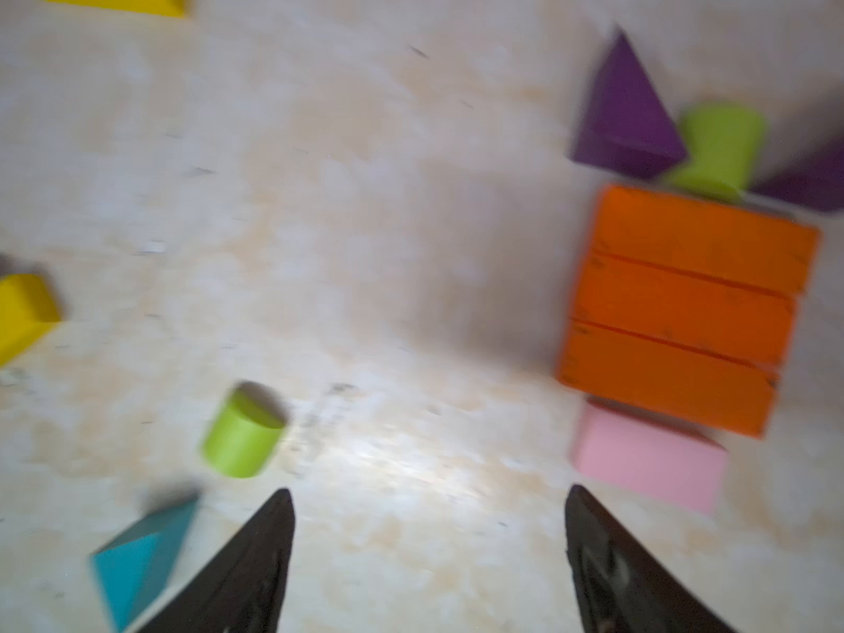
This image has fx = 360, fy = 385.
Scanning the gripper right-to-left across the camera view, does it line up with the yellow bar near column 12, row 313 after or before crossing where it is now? after
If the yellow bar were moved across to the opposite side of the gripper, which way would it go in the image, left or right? right
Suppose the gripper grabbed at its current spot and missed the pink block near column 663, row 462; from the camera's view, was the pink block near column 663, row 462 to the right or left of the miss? right
